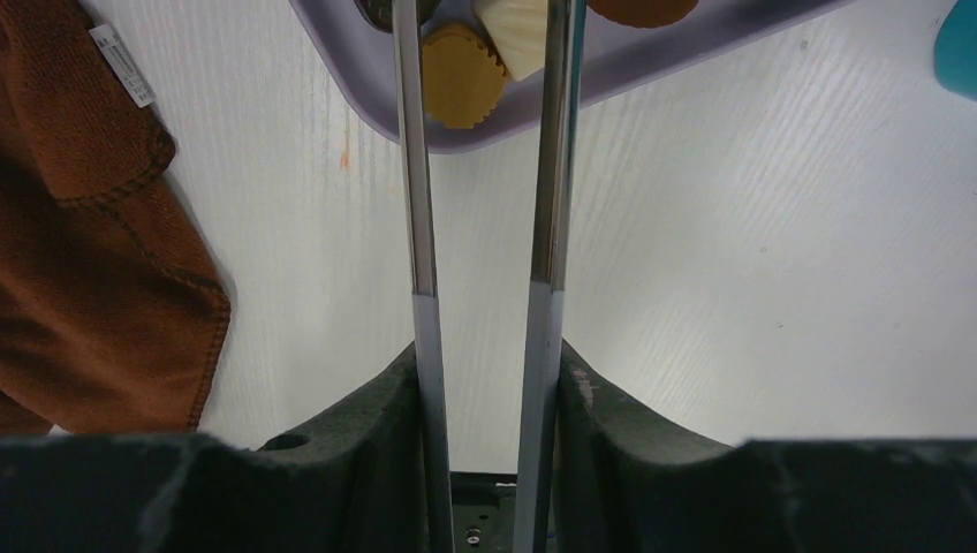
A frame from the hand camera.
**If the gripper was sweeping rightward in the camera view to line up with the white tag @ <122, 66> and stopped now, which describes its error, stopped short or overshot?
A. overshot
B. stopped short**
A

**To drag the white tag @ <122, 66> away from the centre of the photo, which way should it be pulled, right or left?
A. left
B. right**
A

